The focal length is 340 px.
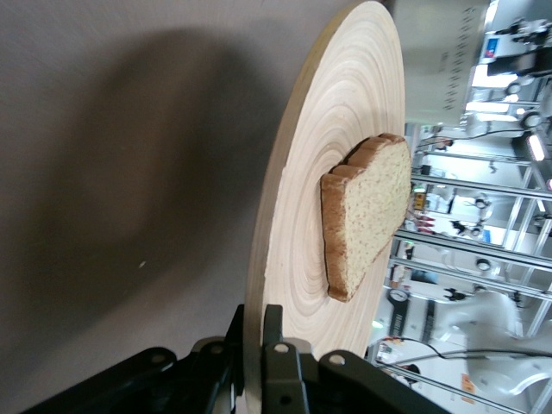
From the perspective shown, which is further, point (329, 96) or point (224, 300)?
point (224, 300)

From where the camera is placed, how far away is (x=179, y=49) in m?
0.18

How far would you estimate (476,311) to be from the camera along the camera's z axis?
0.79 metres

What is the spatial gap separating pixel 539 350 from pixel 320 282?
28.61 inches

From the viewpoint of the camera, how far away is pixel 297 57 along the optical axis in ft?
1.03

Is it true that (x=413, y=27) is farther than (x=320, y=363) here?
Yes

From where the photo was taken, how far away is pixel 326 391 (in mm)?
108

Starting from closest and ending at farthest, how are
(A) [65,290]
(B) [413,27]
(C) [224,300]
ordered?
1. (A) [65,290]
2. (C) [224,300]
3. (B) [413,27]

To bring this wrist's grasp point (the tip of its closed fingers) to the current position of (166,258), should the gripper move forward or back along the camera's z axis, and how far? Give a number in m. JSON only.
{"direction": "forward", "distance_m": 0.035}

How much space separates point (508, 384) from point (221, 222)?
78.5 cm

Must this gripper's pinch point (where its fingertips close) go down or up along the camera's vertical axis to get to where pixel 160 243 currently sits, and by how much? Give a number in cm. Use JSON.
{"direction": "up", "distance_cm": 4.3}

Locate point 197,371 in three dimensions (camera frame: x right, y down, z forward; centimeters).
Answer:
(-2.5, 4.8, 10.0)

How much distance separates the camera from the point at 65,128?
13.2cm

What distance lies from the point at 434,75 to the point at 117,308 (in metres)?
0.66

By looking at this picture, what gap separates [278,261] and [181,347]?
0.11 metres

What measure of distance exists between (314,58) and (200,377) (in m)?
0.13

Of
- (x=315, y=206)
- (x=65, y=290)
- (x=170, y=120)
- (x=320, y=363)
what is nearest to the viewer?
(x=320, y=363)

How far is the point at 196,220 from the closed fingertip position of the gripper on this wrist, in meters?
0.09

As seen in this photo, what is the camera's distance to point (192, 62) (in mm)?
189

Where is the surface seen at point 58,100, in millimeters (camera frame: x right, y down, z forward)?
(-85, -42, 127)

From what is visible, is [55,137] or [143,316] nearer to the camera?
[55,137]

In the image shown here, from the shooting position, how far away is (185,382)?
93 mm

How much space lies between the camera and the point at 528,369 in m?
0.69

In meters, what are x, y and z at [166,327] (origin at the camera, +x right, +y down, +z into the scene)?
(-0.071, 0.074, 0.210)

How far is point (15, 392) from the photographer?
0.13 metres

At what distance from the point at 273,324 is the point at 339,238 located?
0.10m

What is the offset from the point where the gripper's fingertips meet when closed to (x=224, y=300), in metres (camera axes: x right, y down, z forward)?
(-0.033, 0.010, 0.105)
